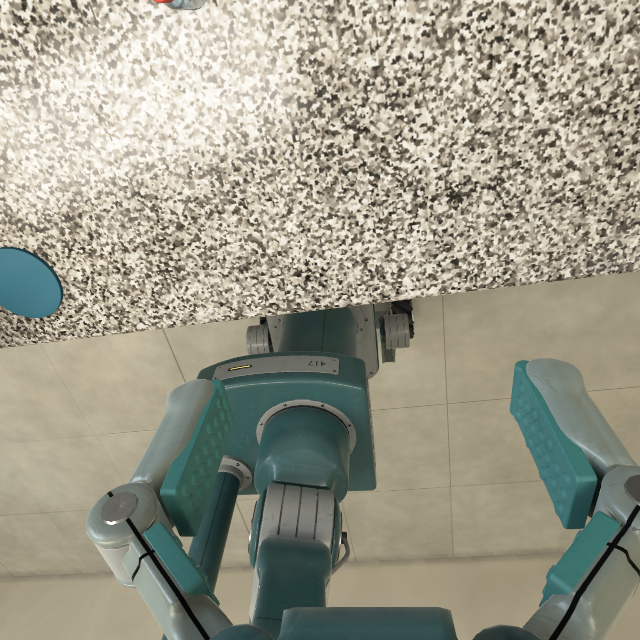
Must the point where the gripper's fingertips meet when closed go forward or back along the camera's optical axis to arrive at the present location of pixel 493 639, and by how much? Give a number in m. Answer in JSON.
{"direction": "back", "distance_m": 0.057}

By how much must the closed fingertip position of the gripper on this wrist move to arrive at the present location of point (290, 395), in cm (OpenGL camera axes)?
(-5.8, -10.0, -61.7)

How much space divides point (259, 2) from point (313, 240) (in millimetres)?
243

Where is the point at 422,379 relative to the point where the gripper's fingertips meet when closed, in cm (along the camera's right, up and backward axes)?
(37.5, -20.6, -165.2)

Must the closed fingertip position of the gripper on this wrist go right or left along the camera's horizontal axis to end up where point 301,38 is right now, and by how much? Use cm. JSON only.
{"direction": "left", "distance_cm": 2.9}

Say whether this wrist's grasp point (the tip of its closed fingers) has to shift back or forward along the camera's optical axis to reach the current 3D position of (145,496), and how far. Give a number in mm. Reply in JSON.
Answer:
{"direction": "back", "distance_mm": 29}

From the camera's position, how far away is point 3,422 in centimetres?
203.0

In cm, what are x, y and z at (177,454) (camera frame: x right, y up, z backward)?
(-3.0, -2.8, -9.8)

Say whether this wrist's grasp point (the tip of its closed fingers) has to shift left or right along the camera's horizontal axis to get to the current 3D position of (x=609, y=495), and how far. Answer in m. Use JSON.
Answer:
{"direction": "right", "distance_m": 0.036}

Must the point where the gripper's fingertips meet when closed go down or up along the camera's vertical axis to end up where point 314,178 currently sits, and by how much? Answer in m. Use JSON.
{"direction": "up", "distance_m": 0.176}

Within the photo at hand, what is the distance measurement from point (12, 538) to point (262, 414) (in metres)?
2.556

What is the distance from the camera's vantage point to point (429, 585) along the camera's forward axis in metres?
2.285

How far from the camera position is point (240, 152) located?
51.6cm

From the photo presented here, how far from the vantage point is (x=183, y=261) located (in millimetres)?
592

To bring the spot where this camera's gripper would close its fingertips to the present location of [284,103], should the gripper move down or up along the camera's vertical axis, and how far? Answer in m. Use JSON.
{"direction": "up", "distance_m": 0.242}

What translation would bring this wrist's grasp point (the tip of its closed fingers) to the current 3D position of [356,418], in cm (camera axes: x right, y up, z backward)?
(4.7, -14.0, -63.6)

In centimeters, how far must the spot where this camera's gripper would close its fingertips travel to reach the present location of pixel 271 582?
40.8

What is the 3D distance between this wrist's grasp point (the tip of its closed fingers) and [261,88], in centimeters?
44.8

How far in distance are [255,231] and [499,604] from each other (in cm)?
231.6

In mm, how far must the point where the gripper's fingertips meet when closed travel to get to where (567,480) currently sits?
48
